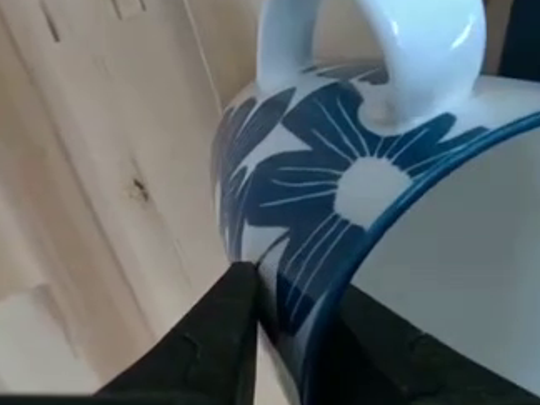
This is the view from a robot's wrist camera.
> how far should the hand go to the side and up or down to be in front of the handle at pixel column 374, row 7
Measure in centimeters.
Right by 1.2 centimeters, then up by 5.4 centimeters.
